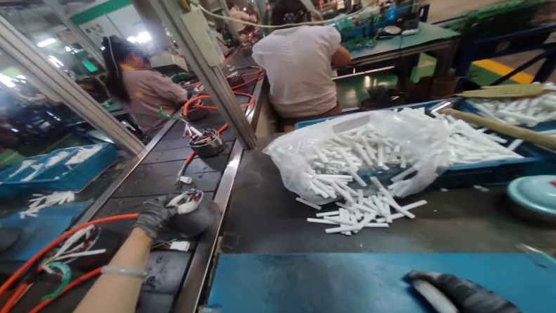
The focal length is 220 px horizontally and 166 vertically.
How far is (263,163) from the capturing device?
67.4 centimetres

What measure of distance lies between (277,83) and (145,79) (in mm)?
758

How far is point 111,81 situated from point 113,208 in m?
1.12

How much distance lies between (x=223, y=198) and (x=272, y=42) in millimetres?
969

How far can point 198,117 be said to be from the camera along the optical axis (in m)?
1.15

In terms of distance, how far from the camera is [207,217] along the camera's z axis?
491 millimetres

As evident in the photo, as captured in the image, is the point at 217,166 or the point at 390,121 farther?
the point at 217,166

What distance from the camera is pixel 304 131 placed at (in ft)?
1.27

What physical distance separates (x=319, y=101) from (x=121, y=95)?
1.22m

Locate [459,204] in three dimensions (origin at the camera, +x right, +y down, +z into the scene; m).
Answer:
(0.328, 0.114, 0.453)

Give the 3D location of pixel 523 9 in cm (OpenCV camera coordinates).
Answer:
(99.8, -80.1, 102.7)

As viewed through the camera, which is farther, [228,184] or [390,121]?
[228,184]

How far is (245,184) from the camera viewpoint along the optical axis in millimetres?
610

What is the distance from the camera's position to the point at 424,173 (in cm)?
39.5

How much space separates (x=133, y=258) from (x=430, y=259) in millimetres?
482

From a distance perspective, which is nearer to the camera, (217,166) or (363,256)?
(363,256)

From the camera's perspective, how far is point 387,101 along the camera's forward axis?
159.7 cm

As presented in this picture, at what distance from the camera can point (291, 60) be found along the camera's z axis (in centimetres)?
104.5

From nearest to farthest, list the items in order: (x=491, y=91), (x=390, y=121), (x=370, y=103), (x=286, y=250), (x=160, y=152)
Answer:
(x=390, y=121) → (x=286, y=250) → (x=491, y=91) → (x=160, y=152) → (x=370, y=103)

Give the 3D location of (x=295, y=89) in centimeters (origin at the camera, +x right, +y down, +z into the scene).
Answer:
(7.9, -44.8, 111.5)

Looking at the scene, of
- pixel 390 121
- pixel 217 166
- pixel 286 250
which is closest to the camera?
pixel 390 121

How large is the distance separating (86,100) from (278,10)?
99.5cm

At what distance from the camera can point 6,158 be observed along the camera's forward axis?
122.9 centimetres
